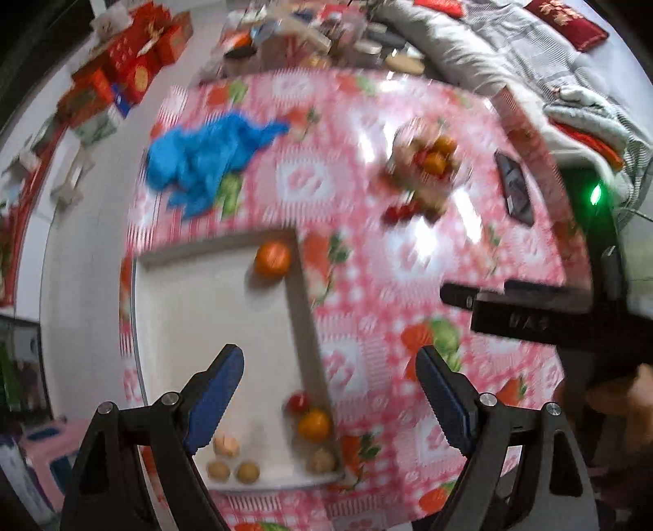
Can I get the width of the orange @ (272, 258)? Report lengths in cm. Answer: Looks like 3.8 cm.
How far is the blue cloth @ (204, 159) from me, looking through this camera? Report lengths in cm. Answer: About 28.2 cm from the camera.
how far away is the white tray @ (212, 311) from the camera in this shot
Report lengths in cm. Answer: Its depth is about 26.4 cm.
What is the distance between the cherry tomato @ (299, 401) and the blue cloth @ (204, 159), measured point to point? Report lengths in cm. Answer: They're about 32.1 cm apart.
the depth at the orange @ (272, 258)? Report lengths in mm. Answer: About 256 mm from the camera.
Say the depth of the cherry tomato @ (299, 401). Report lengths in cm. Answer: It's 23.7 cm away.
